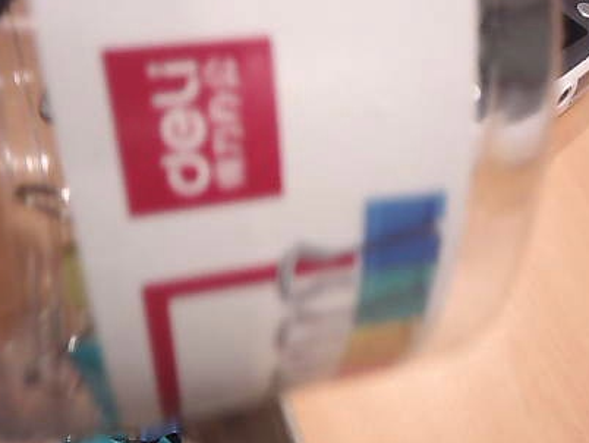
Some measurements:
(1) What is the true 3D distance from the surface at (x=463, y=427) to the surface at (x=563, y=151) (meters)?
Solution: 0.189 m
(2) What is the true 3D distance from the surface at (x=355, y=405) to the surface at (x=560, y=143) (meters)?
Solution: 0.211 m
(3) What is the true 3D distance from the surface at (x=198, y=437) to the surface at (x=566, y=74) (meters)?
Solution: 0.273 m
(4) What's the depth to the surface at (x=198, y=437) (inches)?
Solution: 10.6 in
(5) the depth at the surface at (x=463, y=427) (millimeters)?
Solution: 275 mm
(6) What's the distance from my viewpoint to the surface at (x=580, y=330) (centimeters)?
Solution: 30.6 cm
